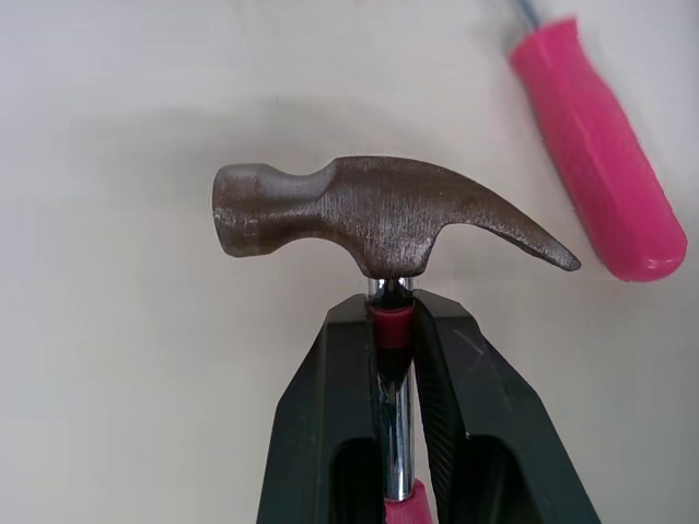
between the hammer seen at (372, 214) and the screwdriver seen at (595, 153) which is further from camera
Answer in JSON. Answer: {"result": "screwdriver"}
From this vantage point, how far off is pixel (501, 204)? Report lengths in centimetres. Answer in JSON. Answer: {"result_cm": 8.3}
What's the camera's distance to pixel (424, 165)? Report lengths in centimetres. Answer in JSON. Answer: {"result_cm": 8.6}
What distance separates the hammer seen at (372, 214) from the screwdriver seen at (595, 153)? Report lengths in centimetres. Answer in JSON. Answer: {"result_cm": 9.4}
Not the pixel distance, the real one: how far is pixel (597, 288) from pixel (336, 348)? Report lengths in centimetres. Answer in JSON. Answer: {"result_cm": 11.2}
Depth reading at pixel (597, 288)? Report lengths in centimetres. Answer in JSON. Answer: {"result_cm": 14.4}
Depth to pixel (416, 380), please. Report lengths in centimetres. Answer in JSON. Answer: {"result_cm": 8.9}
